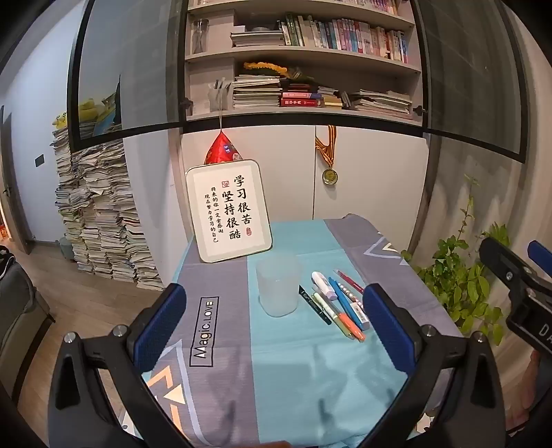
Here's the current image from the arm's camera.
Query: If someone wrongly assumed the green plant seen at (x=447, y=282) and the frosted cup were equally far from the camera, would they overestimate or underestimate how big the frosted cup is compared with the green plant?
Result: overestimate
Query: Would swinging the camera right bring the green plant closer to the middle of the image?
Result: yes
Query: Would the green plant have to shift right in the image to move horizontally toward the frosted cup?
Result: no
